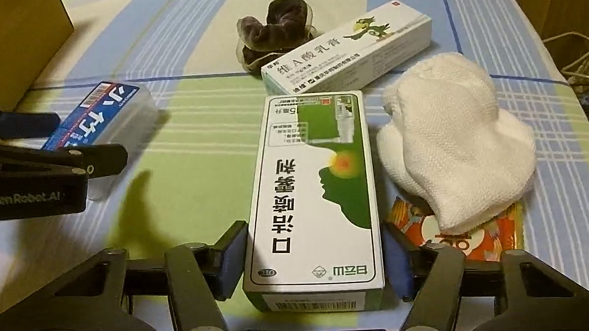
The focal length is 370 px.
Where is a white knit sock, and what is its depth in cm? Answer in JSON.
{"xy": [456, 140], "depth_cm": 16.2}
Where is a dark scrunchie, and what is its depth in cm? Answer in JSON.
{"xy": [276, 32], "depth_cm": 25.1}
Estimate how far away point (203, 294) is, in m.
0.073
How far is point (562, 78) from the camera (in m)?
0.241
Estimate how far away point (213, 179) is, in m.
0.215
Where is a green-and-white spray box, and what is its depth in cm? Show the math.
Pixel: (314, 189)
Opposite edges: (251, 207), (376, 199)
Apparent size = √((376 - 251)² + (207 - 199)²) = 125 px
Real size ≈ 5.6 cm
Depth = focal length · real size / apparent size = 370 · 5.6 / 125 = 16.6 cm
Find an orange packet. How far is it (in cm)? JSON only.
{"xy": [476, 236], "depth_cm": 15.6}
